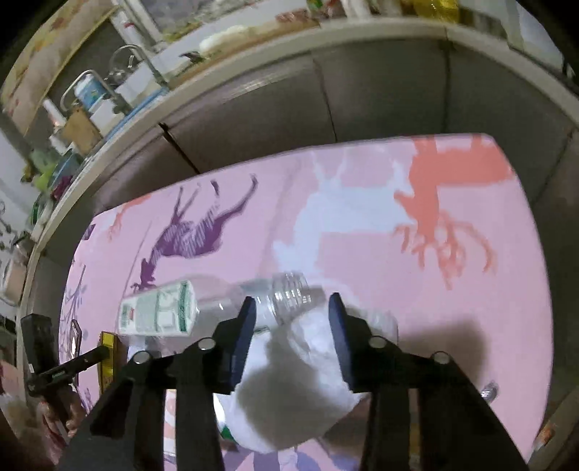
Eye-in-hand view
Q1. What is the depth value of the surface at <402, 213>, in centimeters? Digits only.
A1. 19.0

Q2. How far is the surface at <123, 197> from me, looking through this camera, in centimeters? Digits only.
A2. 54.4

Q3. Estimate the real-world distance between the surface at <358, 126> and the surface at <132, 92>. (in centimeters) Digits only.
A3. 95.3

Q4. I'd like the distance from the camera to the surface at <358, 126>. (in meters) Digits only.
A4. 0.506

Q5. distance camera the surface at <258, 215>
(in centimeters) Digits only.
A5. 24.9

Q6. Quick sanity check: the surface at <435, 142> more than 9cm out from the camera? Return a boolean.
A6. true

